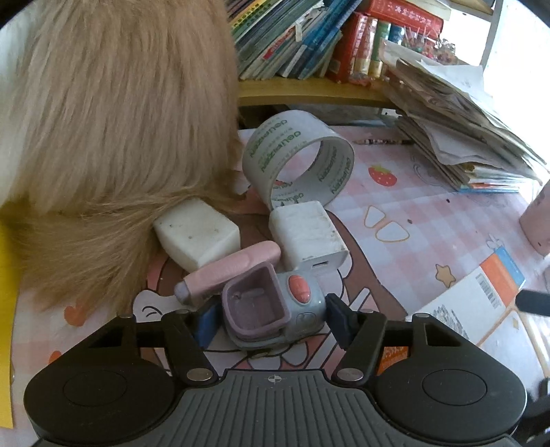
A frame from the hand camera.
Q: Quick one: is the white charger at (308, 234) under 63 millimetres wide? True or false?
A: true
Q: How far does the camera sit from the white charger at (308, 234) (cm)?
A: roughly 17.9 centimetres
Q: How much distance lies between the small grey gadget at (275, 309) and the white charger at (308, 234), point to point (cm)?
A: roughly 7.4 centimetres
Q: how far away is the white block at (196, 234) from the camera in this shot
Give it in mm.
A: roughly 165 millimetres
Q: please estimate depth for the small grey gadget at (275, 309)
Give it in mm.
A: roughly 119 millimetres
